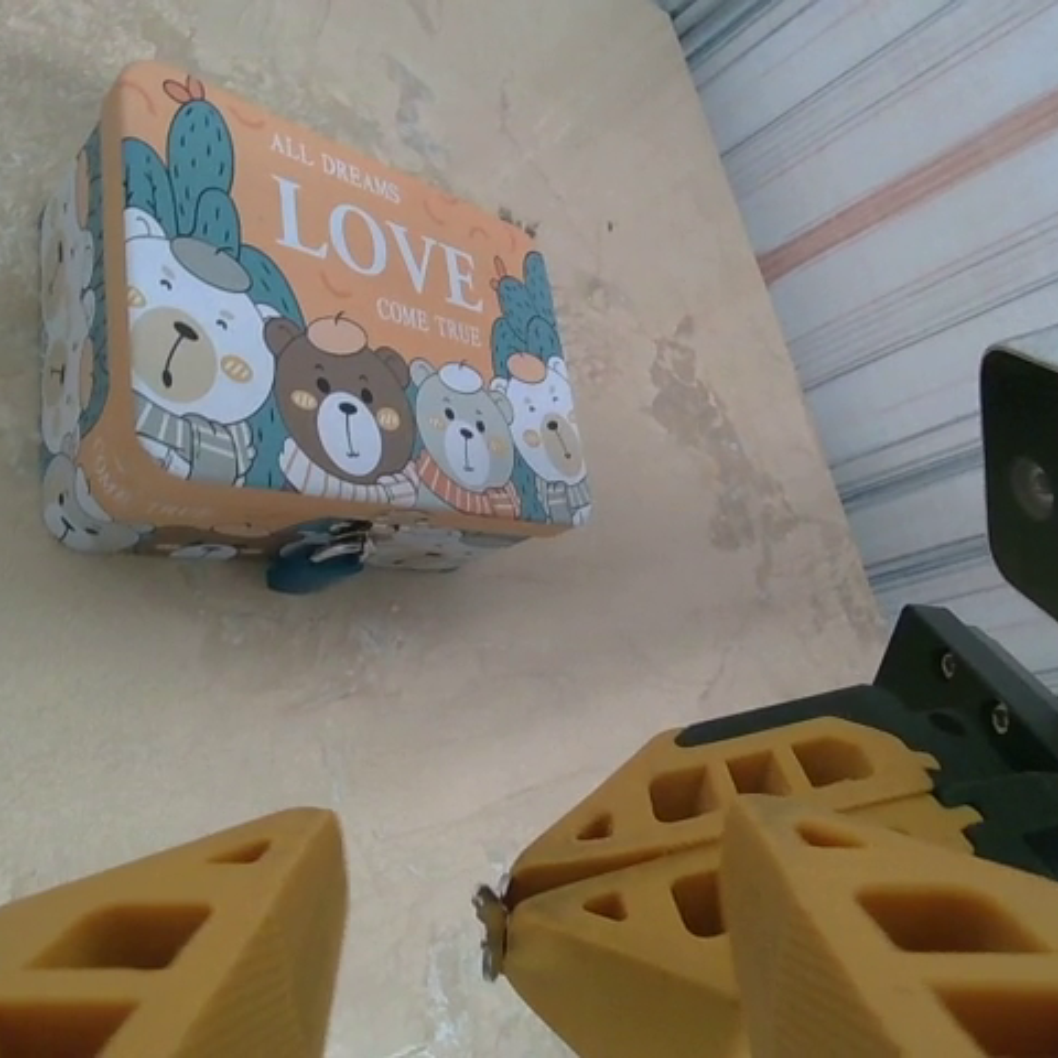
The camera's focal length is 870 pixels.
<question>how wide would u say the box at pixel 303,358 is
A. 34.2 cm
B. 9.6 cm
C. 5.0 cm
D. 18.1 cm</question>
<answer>D.</answer>
